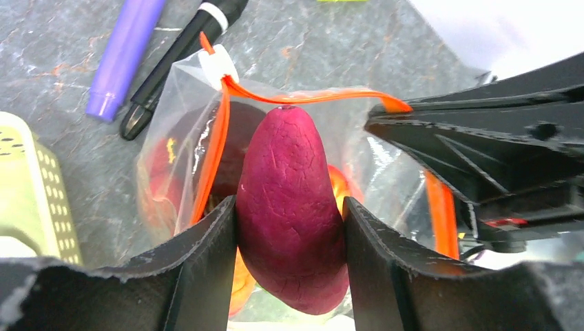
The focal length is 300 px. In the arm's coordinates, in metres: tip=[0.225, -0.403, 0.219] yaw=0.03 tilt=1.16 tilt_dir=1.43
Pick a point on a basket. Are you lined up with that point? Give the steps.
Basket: pixel (37, 189)
Where the gripper would land if lowered vertically: (292, 203)
Gap right in the picture ≈ -0.152 m
Gap up in the picture ≈ 0.019 m
Picture right, in the arm's axes = (cos(yaw), sin(yaw)) = (cos(0.03), sin(0.03)) = (1.000, 0.030)
Picture up, in the arm's axes = (-sin(yaw), cos(yaw)) = (-0.030, 1.000)
Move = gap right × picture right + gap up × picture up = -0.152 × (1.000, 0.030) + 0.019 × (-0.030, 1.000) = (-0.153, 0.014) m
Goal = tip + move = (0.225, -0.403) + (-0.153, 0.014) = (0.072, -0.389) m
Distance to move = √((-0.153)² + 0.014²) = 0.154 m
Lined up (within 0.02 m)? 0.154 ≥ 0.02, so no
